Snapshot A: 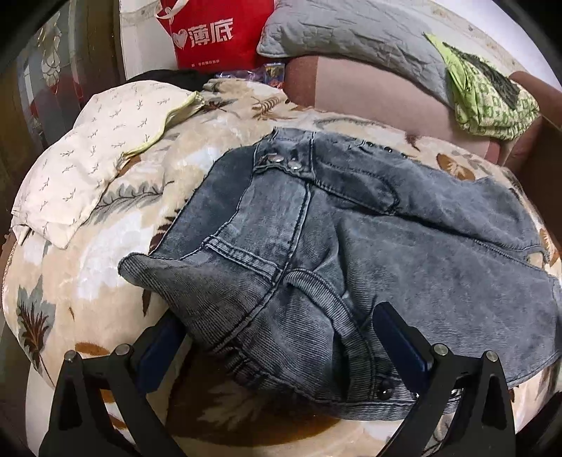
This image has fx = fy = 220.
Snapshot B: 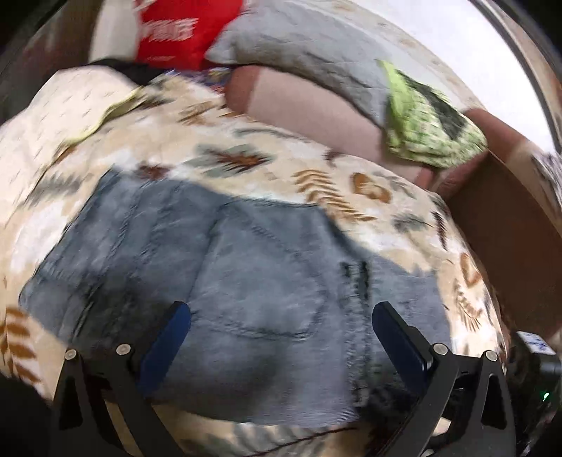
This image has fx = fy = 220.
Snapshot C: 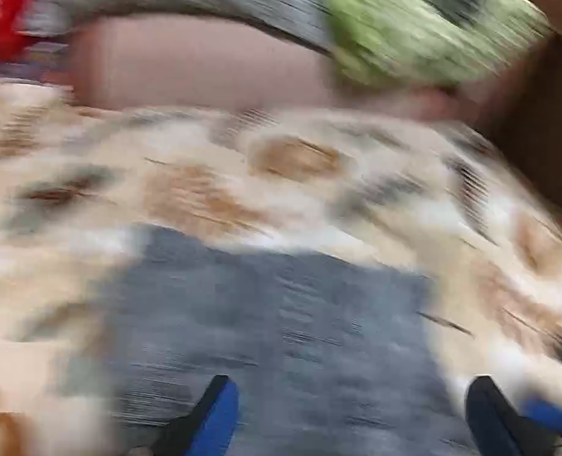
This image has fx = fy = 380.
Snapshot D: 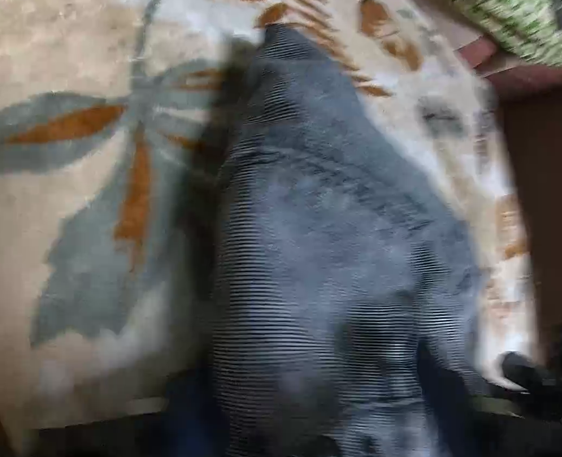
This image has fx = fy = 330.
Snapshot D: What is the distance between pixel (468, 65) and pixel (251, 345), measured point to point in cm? Approx. 76.0 centimetres.
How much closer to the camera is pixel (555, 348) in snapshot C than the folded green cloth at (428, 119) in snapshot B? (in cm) 16.8 centimetres.
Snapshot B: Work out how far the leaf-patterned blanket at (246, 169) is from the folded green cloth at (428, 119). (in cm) Approx. 59.7 centimetres.
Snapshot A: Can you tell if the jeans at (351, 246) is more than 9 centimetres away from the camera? Yes.
